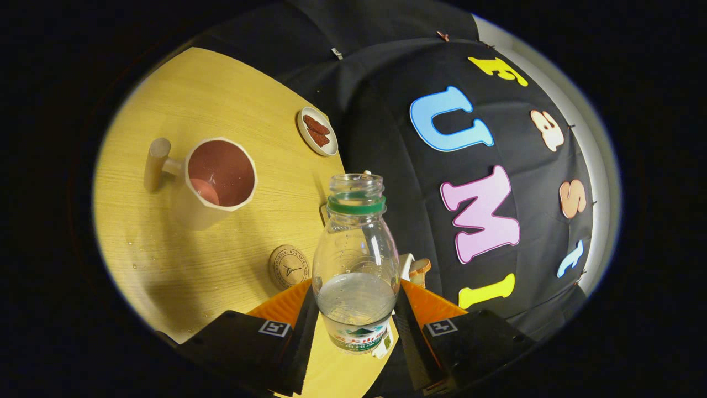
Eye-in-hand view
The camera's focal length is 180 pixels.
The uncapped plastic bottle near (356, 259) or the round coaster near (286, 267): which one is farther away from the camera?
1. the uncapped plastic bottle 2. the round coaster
2
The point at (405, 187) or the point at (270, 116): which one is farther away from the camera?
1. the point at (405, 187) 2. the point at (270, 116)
1
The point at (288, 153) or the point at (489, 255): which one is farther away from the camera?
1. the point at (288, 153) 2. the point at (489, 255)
2
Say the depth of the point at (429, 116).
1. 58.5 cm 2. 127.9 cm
1
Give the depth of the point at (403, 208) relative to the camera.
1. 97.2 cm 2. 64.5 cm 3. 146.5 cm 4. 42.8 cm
2
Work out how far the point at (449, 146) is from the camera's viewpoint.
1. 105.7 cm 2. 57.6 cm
2
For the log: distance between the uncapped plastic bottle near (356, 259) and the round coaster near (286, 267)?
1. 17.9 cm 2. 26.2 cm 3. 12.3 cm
2
